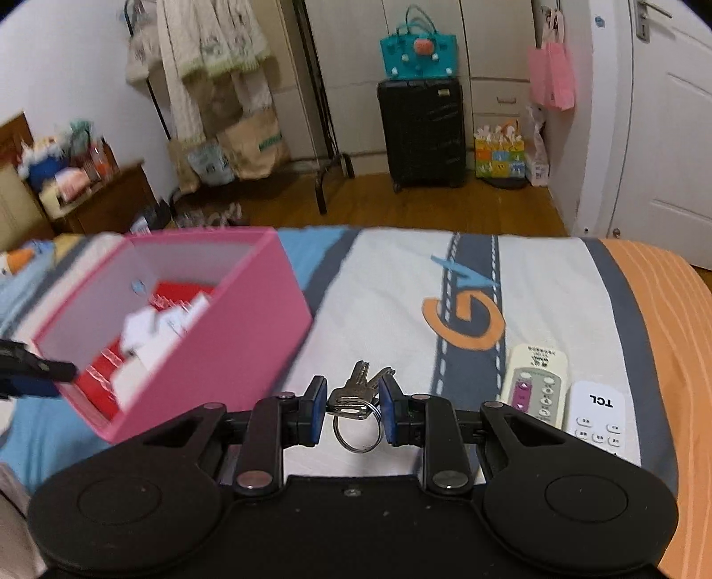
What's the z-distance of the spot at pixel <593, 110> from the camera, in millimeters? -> I'd estimate 669 millimeters.
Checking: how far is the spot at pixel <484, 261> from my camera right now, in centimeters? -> The depth is 35 centimeters.
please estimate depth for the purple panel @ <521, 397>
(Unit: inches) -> I'd estimate 9 inches.
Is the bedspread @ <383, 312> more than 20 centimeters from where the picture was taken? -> yes
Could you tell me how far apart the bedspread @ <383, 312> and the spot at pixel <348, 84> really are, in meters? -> Looks like 1.43 meters.
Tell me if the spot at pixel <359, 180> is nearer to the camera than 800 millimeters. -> no
